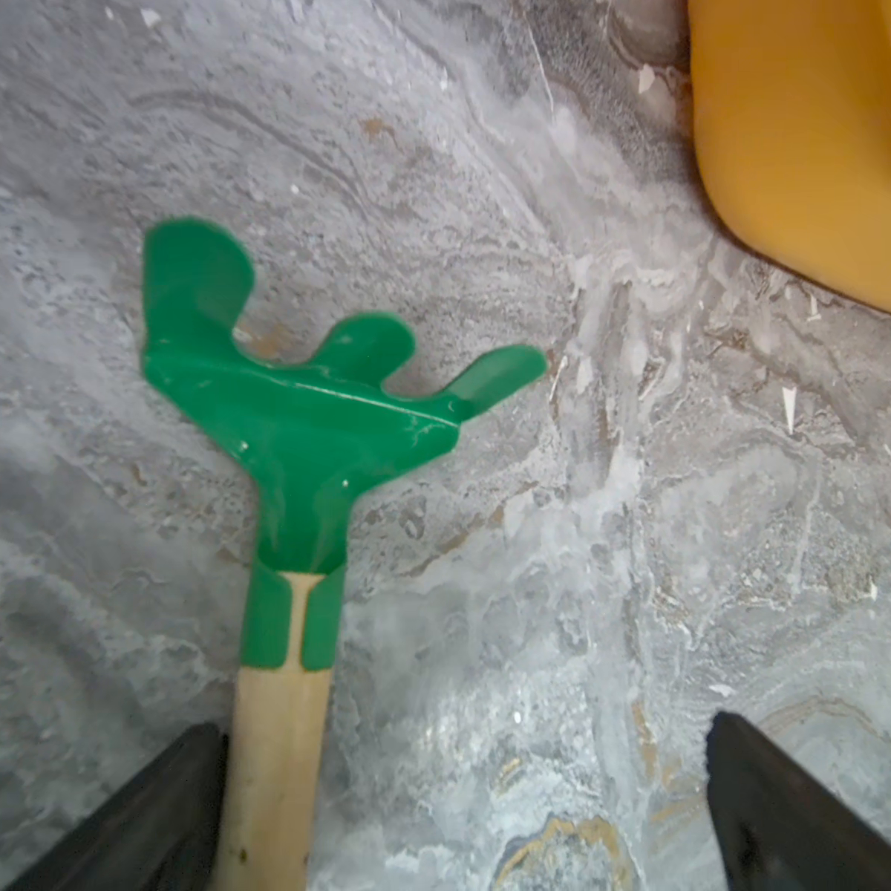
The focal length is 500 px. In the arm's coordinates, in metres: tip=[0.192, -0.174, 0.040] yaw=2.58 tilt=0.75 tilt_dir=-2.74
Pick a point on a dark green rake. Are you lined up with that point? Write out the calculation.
Dark green rake: at (297, 415)
Where the gripper would land, going straight down: (410, 690)
Error right in the image ≈ -0.032 m
Error up in the image ≈ 0.057 m
Image right, in the arm's axes = (cos(yaw), sin(yaw)) = (cos(2.58), sin(2.58)) = (-0.846, 0.533)
Image up, in the arm's axes = (-sin(yaw), cos(yaw)) = (-0.533, -0.846)
Move = error right × image right + error up × image up = -0.032 × (-0.846, 0.533) + 0.057 × (-0.533, -0.846) = (-0.003, -0.065) m
Goal = tip + move = (0.192, -0.174) + (-0.003, -0.065) = (0.189, -0.239) m
Length of the move = √((-0.003)² + (-0.065)²) = 0.065 m
Lined up (within 0.02 m)? 0.065 ≥ 0.02, so no
